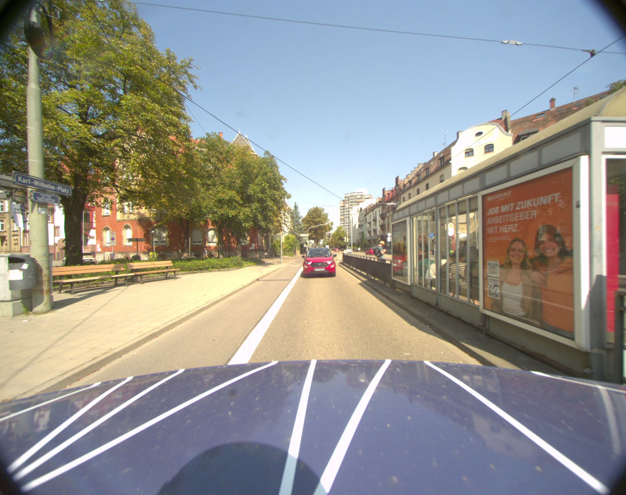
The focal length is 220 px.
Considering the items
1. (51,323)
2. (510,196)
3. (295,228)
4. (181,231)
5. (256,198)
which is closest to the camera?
(510,196)

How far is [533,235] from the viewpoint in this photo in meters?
2.52

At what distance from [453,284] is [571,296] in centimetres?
221

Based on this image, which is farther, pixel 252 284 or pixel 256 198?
pixel 256 198

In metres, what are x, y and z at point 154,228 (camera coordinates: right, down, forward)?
(-19.97, -2.71, 27.46)

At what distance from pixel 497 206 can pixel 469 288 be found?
1.38 metres

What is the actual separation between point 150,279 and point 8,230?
189 ft

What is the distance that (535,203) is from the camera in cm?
250

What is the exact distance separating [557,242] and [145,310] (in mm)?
8087

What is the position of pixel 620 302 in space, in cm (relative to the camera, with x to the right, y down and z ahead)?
(301, 52, 216)

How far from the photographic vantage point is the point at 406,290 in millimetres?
6319

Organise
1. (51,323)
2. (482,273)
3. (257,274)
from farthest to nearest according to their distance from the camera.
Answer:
(257,274), (51,323), (482,273)

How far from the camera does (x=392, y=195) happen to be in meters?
63.6

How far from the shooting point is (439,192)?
16.2 feet

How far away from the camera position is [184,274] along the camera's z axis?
12.0 m

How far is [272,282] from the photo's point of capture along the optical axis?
1127 cm

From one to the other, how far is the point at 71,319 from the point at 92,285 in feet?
13.8

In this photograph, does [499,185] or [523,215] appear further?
[499,185]

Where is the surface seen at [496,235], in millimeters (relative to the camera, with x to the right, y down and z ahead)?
(2500, -193, 3010)

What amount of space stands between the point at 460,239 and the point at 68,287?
10.4m

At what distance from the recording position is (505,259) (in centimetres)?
289

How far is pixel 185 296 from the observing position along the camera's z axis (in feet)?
24.8

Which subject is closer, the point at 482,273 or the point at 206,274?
the point at 482,273
